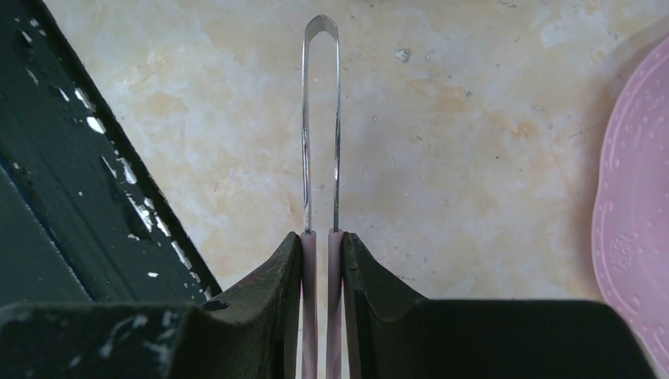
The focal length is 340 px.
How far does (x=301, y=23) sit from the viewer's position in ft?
0.634

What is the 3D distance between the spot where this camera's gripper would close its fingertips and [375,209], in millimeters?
65

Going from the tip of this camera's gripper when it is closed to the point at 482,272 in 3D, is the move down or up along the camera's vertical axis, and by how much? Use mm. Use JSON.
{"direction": "down", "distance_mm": 30}

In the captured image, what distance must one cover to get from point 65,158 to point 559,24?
0.300 m

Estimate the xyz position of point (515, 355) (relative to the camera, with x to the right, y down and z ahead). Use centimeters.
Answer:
(1.7, 1.5, 3.1)

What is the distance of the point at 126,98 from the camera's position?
0.652ft

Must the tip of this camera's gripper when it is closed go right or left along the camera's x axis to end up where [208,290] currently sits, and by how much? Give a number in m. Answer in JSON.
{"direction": "left", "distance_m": 0.075}

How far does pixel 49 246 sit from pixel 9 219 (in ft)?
0.088

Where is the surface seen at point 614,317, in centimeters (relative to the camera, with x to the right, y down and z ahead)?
(2.8, 1.3, 3.4)

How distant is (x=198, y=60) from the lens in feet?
0.643

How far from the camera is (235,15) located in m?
0.193

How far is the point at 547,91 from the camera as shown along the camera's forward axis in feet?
0.649

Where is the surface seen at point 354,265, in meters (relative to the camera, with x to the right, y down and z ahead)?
(0.006, 0.023, 0.104)

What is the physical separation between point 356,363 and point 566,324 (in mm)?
70

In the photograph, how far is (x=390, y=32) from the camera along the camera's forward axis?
0.194 metres

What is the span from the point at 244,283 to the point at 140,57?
0.172 meters

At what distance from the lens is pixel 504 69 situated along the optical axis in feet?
0.644

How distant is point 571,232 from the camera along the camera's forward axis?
8.20 inches

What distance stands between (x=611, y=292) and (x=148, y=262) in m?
0.274

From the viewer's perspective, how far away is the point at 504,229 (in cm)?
20.8

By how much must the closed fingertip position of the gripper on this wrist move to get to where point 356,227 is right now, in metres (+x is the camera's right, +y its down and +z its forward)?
(0.017, 0.001, 0.059)

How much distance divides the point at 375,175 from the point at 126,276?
165mm
